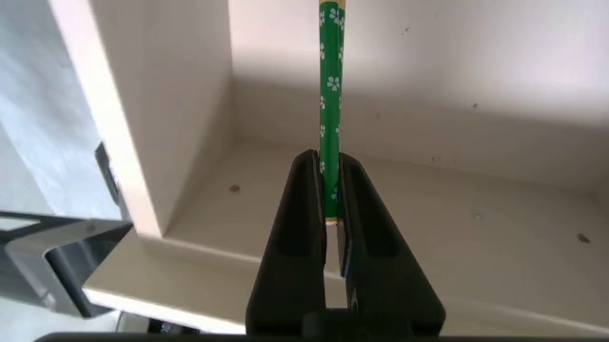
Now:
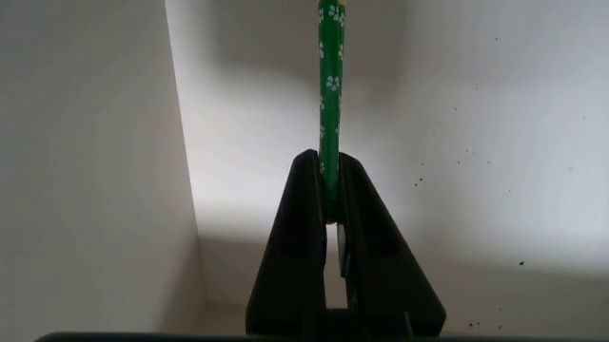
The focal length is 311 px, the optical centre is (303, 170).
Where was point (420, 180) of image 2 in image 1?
[402, 36]
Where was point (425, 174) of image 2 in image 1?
[407, 30]
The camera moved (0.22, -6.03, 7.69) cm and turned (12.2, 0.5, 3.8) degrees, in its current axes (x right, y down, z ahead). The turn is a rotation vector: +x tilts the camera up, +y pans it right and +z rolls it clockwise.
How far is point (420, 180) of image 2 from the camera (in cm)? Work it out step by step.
Same point in image 1: (402, 36)
Lens distortion: small
Without the rotation = (402, 36) rotated by (-12.2, -0.5, -3.8) degrees = (386, 104)
Disparity in y = 104 - 180 = -76 px
Pixels from centre = 104 - 170 = -66 px
Depth = (focal length × move down - pixels from centre × move ahead) / disparity = (311 × (-6.03) - (-66) × 7.69) / (-76) = (-1875.33 - (-507.54)) / (-76) = -1367.79 / (-76) = 18.0 cm
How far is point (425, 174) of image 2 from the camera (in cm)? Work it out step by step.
Same point in image 1: (407, 30)
Lens distortion: small
Without the rotation = (407, 30) rotated by (-12.2, -0.5, -3.8) degrees = (390, 98)
Disparity in y = 98 - 174 = -76 px
Pixels from centre = 98 - 170 = -72 px
Depth = (focal length × move down - pixels from centre × move ahead) / disparity = (311 × (-6.03) - (-72) × 7.69) / (-76) = (-1875.33 - (-553.68)) / (-76) = -1321.65 / (-76) = 17.4 cm
